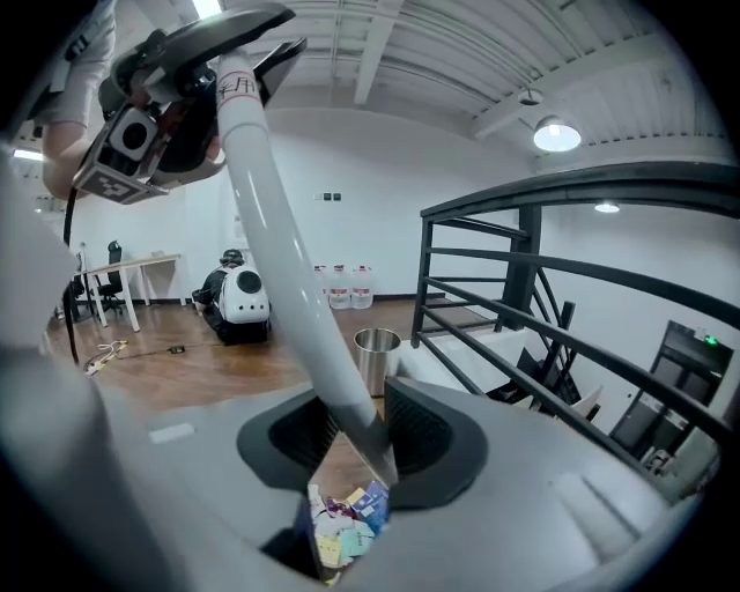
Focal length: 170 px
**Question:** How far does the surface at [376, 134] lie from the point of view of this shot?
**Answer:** 183.1 centimeters.

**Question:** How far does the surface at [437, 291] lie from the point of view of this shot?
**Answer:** 257.1 centimeters.

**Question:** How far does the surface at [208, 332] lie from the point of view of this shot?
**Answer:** 129.2 centimeters.

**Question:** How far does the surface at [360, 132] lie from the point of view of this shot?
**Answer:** 179.7 centimeters.

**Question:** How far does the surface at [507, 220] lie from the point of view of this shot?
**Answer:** 247.0 centimeters.

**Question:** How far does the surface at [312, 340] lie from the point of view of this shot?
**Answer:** 9.7 centimeters.

